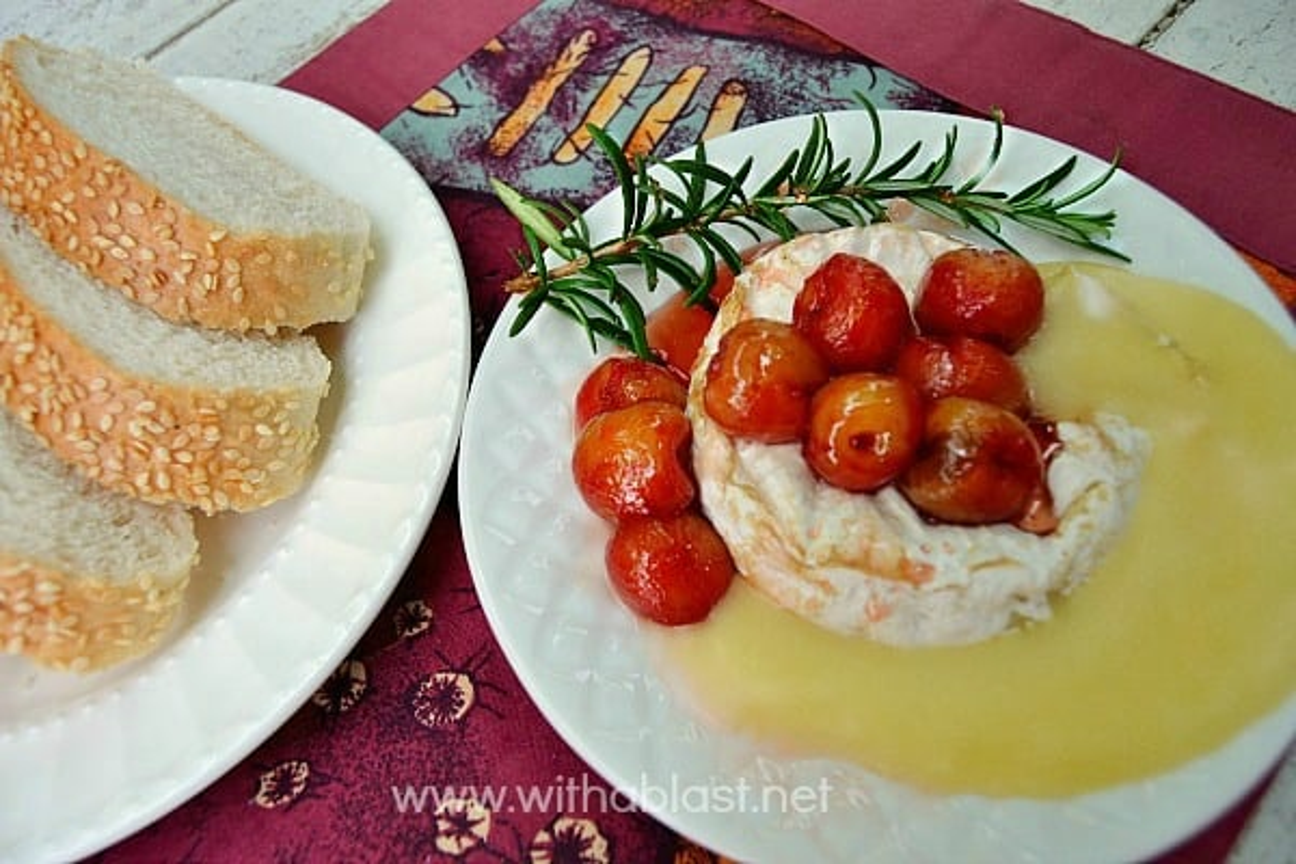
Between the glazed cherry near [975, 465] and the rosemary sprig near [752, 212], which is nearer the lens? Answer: The glazed cherry is the nearer one.
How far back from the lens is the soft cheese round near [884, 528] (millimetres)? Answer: It's about 296 mm away.
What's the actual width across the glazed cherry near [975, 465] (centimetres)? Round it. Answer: Something like 3 cm.
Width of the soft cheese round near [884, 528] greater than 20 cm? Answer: Nope.
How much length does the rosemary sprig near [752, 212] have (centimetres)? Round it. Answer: Best guess, 13 cm.
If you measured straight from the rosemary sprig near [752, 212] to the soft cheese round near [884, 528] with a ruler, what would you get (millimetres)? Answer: Straight line: 90 mm.
